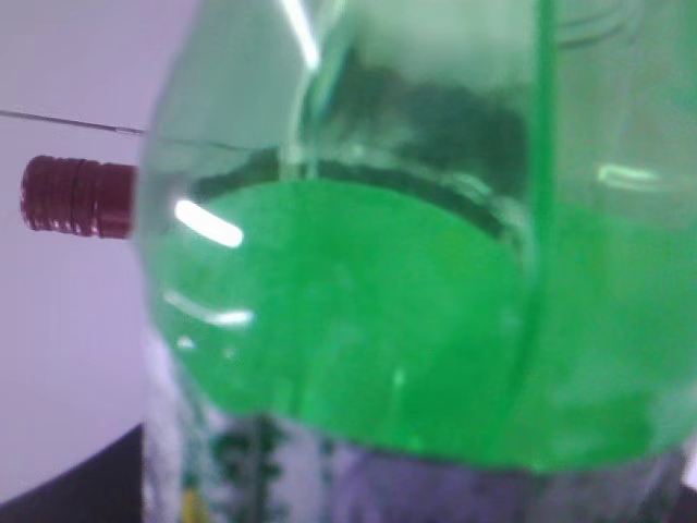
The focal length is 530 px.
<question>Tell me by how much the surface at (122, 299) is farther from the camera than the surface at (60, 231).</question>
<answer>237 millimetres.</answer>
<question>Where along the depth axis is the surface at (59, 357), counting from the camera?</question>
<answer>448 millimetres.</answer>
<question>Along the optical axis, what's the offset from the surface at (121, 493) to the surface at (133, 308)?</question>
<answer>380 millimetres.</answer>
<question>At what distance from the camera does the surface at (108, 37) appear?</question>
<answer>384 millimetres.</answer>
